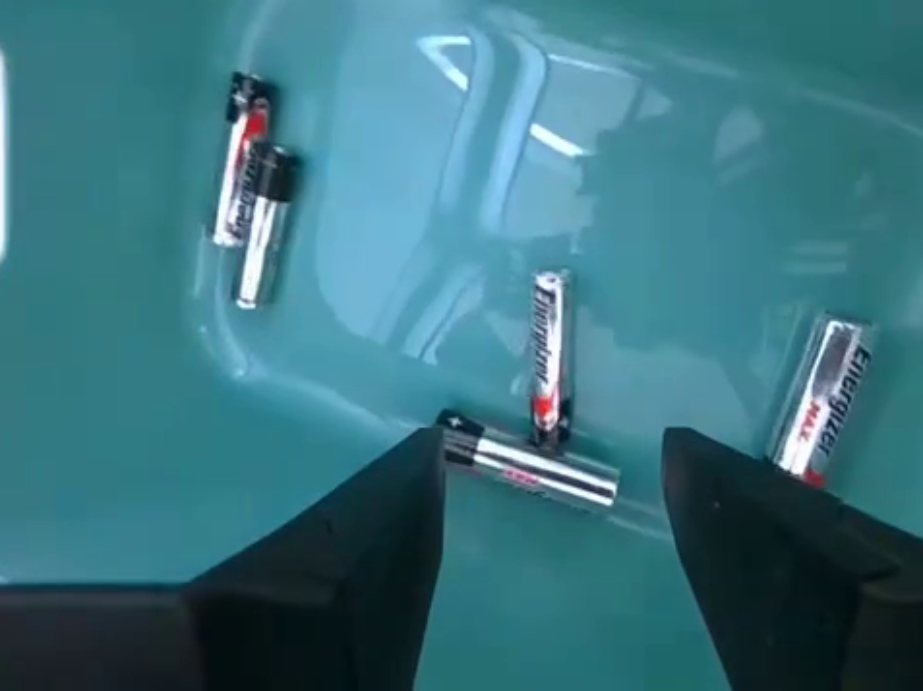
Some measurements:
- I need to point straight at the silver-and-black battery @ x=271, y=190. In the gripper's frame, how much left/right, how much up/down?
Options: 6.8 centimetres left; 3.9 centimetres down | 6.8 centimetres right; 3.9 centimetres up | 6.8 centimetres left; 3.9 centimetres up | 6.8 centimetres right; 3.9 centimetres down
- 6.8 centimetres left; 3.9 centimetres up
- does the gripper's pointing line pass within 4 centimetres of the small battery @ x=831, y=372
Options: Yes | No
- No
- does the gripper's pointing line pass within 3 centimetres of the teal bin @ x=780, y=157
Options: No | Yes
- No
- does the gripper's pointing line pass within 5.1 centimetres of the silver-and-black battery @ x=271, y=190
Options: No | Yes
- No
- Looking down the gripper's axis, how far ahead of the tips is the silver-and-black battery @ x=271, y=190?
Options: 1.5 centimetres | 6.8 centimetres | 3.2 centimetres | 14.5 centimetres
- 6.8 centimetres
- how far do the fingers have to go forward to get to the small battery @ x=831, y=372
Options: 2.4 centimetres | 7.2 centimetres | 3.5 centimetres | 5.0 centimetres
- 3.5 centimetres
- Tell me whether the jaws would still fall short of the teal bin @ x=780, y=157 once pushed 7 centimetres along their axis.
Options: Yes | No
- No
